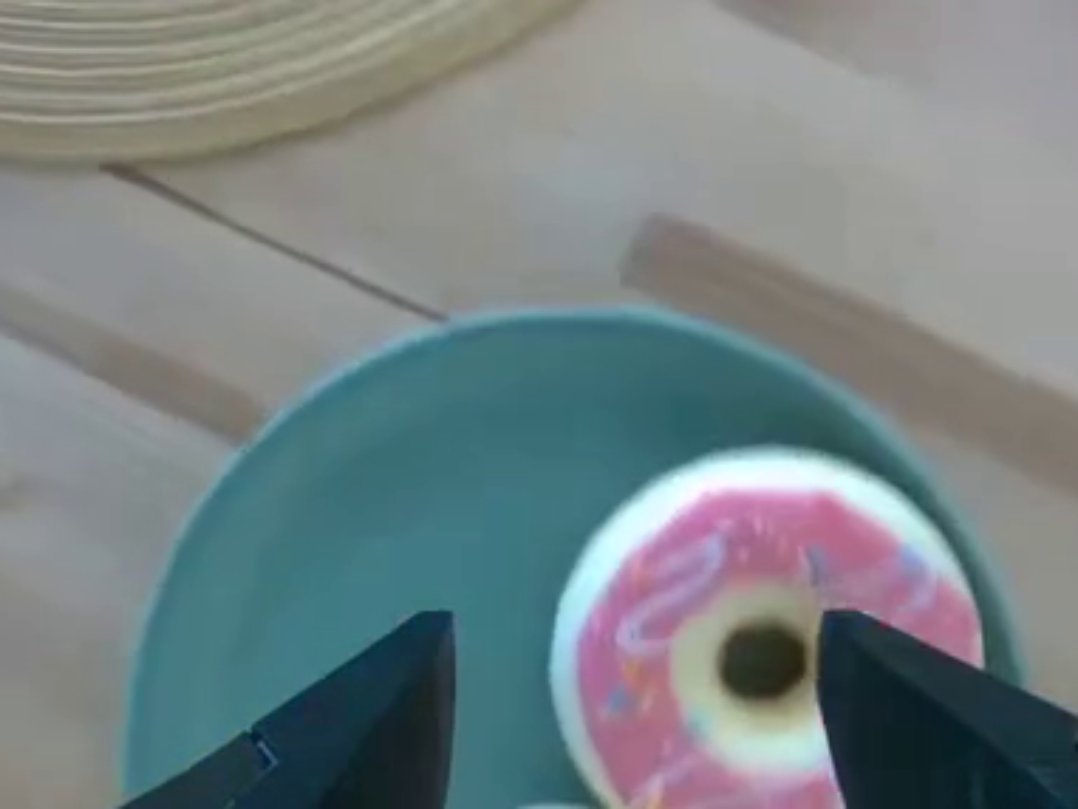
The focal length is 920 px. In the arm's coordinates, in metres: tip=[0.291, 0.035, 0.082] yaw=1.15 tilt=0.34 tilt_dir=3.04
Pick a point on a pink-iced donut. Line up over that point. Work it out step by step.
Pink-iced donut: at (765, 671)
Spot straight below the gripper: (664, 597)
Error right in the picture ~ 0.021 m
Error up in the picture ~ -0.017 m
Picture right, in the arm's axes = (cos(yaw), sin(yaw)) = (cos(1.15), sin(1.15)) = (0.408, 0.913)
Picture up, in the arm's axes = (-sin(yaw), cos(yaw)) = (-0.913, 0.408)
Move = error right * picture right + error up * picture up = 0.021 * (0.408, 0.913) + (-0.017) * (-0.913, 0.408) = (0.024, 0.012) m
Target = tip + move = (0.291, 0.035) + (0.024, 0.012) = (0.315, 0.047) m
Distance to move = sqrt(0.024**2 + 0.012**2) = 0.027 m
Already lined up (within 0.02 m)? 0.027 >= 0.02, so no
